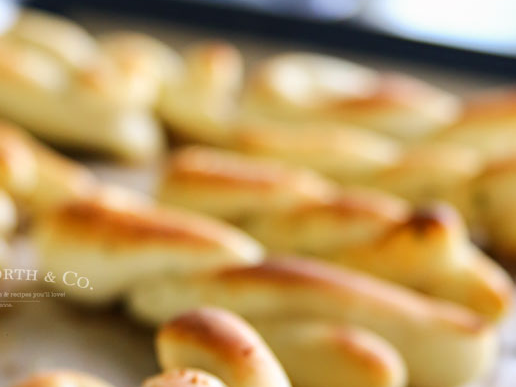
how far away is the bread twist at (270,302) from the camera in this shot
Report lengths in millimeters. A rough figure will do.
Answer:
479
